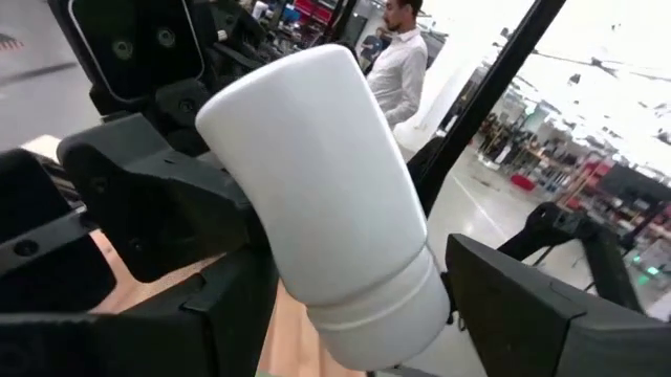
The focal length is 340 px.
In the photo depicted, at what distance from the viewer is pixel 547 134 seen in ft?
14.402

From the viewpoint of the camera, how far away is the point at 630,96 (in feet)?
12.661

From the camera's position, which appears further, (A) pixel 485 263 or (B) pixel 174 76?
(B) pixel 174 76

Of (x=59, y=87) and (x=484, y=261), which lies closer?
(x=484, y=261)

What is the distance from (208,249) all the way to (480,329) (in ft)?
0.281

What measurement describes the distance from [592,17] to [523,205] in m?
2.363

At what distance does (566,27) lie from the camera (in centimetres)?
403.5

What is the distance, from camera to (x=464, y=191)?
174.29 inches

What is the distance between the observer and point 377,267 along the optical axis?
8.0cm

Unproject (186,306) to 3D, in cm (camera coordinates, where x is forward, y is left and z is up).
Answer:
(6.0, 2.7, -2.0)

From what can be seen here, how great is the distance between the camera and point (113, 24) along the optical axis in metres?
0.138

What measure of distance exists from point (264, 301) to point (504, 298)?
0.190 feet

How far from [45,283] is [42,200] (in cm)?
3.2

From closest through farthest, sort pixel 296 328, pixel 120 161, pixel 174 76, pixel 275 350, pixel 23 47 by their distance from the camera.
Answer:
pixel 120 161 < pixel 174 76 < pixel 275 350 < pixel 296 328 < pixel 23 47

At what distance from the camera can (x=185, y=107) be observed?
0.164m

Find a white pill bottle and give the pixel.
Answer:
[330, 199]

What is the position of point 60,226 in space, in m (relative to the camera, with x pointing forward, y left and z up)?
(0.130, 0.108, -0.014)

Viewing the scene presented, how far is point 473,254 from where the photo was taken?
0.090 meters
